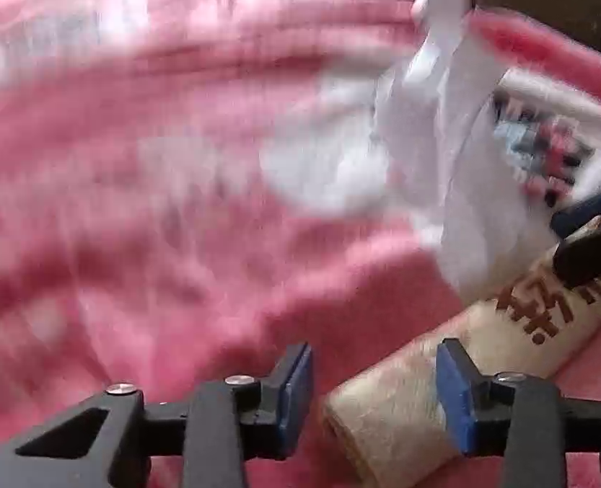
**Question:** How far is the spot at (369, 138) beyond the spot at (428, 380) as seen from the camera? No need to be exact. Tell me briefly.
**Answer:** 126 mm farther.

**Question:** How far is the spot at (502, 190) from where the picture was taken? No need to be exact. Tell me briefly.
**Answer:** About 207 mm.

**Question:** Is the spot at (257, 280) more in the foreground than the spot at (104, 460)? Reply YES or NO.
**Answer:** NO

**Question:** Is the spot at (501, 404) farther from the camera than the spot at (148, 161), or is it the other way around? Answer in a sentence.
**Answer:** That's the spot at (148, 161).

